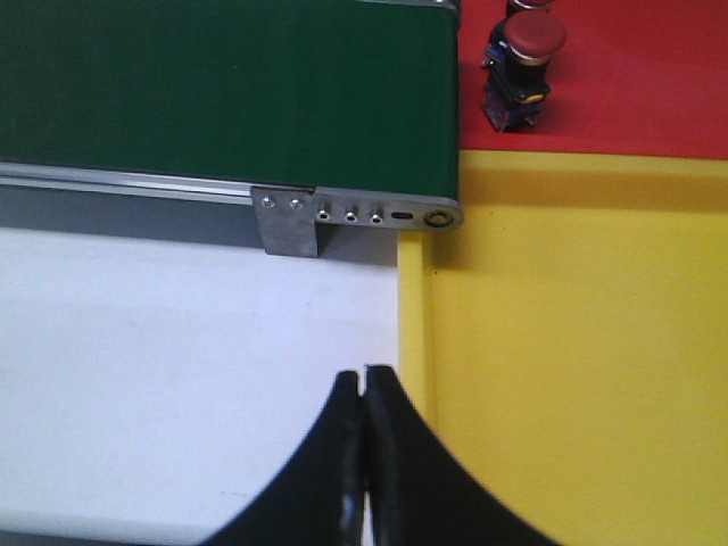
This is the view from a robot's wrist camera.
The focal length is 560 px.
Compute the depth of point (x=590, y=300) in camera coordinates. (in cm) Roughly 34.3 cm.
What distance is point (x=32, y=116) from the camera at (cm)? Roughly 31.1 cm.
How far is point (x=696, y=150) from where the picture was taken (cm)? Roughly 36.7 cm.
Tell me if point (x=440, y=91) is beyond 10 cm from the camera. Yes.
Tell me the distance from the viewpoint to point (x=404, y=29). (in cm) Roughly 35.4 cm.
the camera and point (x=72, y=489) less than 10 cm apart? No.
